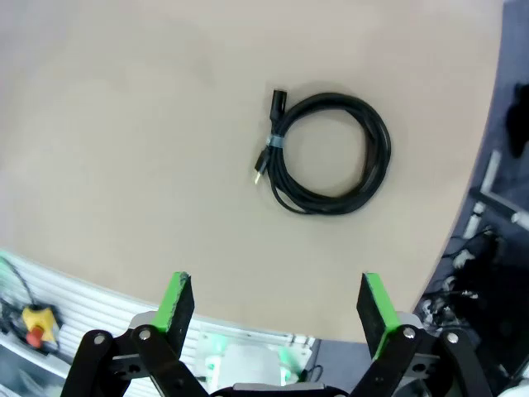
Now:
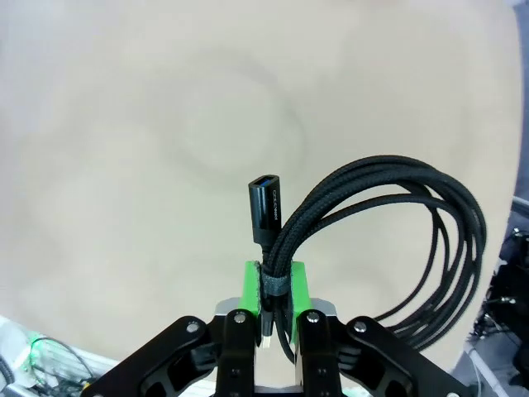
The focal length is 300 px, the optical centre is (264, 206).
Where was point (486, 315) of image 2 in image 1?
[447, 308]
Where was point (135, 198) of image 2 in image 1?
[85, 89]
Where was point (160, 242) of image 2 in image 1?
[100, 135]
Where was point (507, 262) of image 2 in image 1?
[474, 257]
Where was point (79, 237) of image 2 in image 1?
[30, 129]
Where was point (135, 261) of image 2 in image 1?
[74, 154]
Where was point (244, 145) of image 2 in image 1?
[194, 42]
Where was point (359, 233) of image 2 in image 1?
[301, 147]
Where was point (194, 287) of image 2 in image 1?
[126, 186]
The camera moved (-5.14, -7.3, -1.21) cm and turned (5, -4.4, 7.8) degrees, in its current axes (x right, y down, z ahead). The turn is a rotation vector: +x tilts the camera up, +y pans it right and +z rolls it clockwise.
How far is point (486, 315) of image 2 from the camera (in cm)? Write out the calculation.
Match in image 1: (447, 308)
Lens distortion: too large to triangulate
Depth by eye ~ 110.2 cm
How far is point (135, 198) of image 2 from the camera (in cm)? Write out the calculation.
Match in image 1: (85, 89)
Lens distortion: too large to triangulate
Depth by eye ~ 32.2 cm
